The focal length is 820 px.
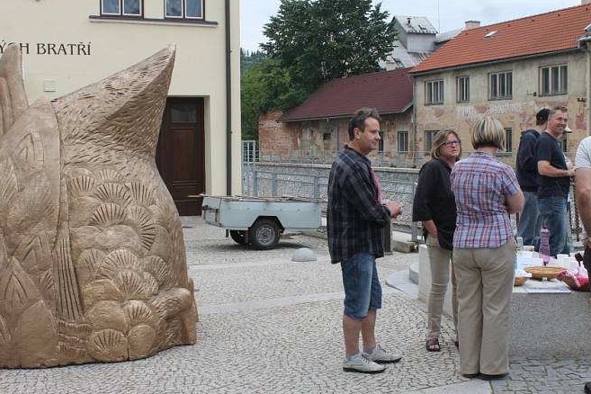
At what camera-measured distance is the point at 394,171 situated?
38.2 metres

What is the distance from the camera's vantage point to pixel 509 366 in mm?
6236

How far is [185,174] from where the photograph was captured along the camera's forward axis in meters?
19.1

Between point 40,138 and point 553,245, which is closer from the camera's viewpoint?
point 40,138

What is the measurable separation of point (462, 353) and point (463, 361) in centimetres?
6

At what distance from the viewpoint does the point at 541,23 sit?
3904 centimetres

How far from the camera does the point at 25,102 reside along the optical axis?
6.61m

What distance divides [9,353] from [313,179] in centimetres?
1170

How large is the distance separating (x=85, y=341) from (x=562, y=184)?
5287 mm

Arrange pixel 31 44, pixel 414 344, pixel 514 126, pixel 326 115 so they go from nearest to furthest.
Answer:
pixel 414 344
pixel 31 44
pixel 514 126
pixel 326 115

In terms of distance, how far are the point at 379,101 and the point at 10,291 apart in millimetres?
44193

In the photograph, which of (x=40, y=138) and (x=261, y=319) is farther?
(x=261, y=319)

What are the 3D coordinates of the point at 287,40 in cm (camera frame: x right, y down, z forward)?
(-63, -1203, 6292)

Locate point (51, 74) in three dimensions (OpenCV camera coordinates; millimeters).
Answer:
(-5189, -2614, 17289)

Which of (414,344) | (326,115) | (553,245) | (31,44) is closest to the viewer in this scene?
(414,344)

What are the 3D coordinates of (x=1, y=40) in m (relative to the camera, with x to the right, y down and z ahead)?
(-6.11, -3.26, 16.87)

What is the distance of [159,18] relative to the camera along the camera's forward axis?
18.0m

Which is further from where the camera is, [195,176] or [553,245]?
[195,176]

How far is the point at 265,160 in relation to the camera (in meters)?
58.7

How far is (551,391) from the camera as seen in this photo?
562cm

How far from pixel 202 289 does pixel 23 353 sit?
13.1ft

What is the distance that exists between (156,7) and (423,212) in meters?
13.0

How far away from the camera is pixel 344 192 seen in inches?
229
